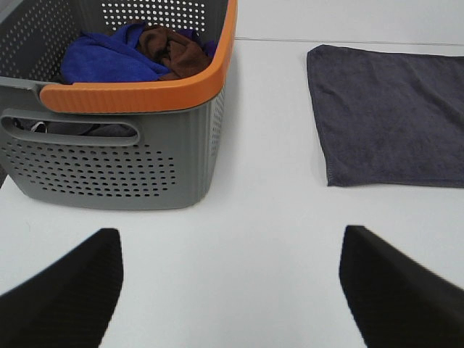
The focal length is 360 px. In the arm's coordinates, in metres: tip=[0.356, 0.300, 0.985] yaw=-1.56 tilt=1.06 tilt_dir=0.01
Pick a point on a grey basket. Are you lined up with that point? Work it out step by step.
Grey basket: pixel (124, 160)
Going straight down, the gripper lands: below the image
Error right in the image ≈ -0.099 m
Error up in the image ≈ 0.171 m
Image right, in the arm's axes = (cos(yaw), sin(yaw)) = (cos(-1.56), sin(-1.56)) = (0.011, -1.000)
Image up, in the arm's axes = (-sin(yaw), cos(yaw)) = (1.000, 0.011)
Move = error right × image right + error up × image up = -0.099 × (0.011, -1.000) + 0.171 × (1.000, 0.011) = (0.170, 0.101) m
Target = tip + move = (0.356, 0.300) + (0.170, 0.101) = (0.526, 0.401) m
Length of the move = √(0.170² + 0.101²) = 0.198 m
Lined up (within 0.02 m)? 0.198 ≥ 0.02, so no
